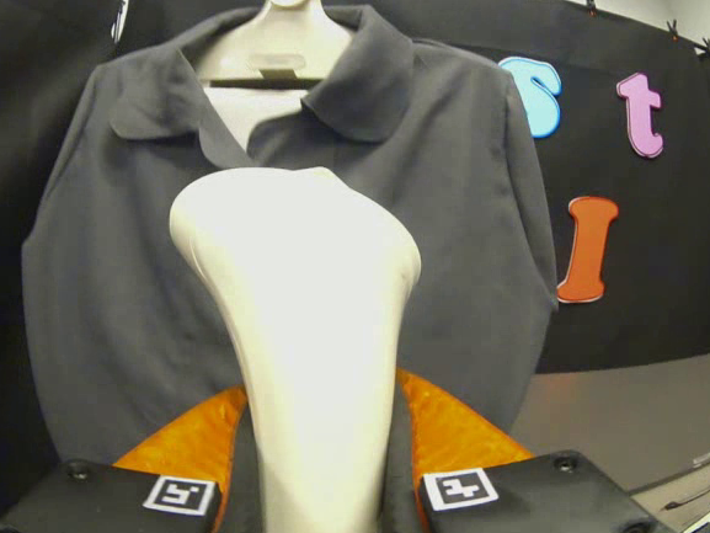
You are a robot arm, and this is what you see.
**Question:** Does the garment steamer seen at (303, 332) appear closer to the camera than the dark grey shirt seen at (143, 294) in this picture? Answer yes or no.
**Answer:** Yes

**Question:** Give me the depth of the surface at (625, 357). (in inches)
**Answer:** About 42.6 inches

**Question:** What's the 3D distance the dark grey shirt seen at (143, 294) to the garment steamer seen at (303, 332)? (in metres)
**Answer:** About 0.204 metres

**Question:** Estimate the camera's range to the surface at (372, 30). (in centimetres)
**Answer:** About 24.5 centimetres

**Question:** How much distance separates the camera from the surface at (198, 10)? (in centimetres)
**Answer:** About 95.3 centimetres

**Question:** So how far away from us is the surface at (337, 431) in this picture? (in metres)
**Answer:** About 0.100 metres

